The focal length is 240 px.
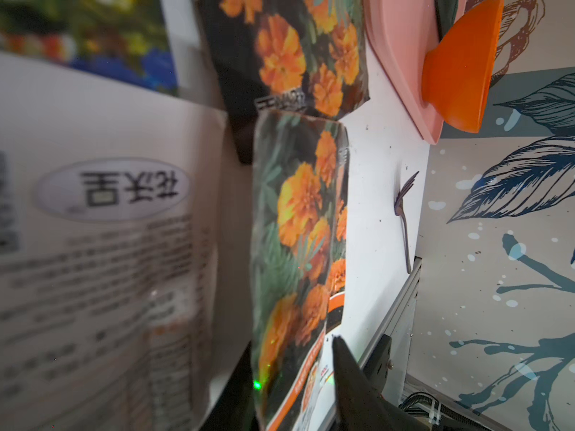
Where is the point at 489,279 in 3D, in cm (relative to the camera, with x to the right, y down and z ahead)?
(35.6, 10.6, 41.2)

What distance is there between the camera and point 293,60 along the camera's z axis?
90mm

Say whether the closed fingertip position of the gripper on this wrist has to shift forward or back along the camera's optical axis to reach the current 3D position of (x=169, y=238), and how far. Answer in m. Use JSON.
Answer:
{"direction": "back", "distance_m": 0.028}

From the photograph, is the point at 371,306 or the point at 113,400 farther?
the point at 371,306

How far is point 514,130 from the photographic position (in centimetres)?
35.0

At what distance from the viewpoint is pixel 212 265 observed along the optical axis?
8.4 centimetres

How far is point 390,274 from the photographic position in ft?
0.96

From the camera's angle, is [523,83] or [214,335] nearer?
[214,335]

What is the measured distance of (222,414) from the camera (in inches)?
2.51

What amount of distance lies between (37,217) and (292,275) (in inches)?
2.50

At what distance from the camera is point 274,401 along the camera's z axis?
8.1cm

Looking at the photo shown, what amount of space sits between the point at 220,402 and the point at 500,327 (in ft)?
1.79

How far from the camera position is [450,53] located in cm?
21.5

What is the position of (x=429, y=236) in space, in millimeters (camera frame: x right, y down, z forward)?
(278, 38, 459)

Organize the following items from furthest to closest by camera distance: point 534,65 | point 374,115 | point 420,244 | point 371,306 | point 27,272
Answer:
point 420,244 > point 534,65 > point 371,306 > point 374,115 > point 27,272

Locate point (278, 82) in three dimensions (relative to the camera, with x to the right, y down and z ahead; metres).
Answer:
(-0.003, -0.044, 0.086)

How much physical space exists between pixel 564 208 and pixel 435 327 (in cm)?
29.2

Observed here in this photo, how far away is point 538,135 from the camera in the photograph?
335 millimetres

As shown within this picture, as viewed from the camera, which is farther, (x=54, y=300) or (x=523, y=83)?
(x=523, y=83)

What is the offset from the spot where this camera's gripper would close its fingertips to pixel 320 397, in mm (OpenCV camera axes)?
(21, 80, 88)

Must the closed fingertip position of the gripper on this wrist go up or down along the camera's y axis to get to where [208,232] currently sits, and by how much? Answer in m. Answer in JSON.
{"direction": "up", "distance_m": 0.043}

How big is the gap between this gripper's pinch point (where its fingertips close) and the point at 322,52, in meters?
0.12

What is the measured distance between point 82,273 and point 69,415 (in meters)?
0.03

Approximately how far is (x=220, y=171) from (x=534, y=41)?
19.23 inches

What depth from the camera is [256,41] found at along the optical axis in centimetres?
7.6

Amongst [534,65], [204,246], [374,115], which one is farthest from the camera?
[534,65]

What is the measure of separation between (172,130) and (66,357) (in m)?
0.05
